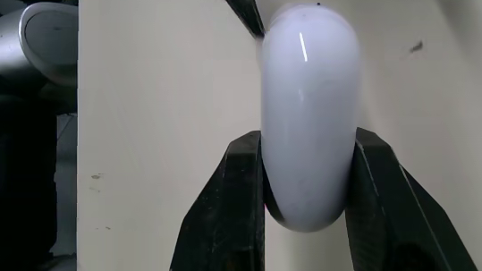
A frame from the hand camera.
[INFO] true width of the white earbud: 0.8 inches
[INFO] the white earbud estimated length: 1.9 inches
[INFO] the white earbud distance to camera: 2.6 inches
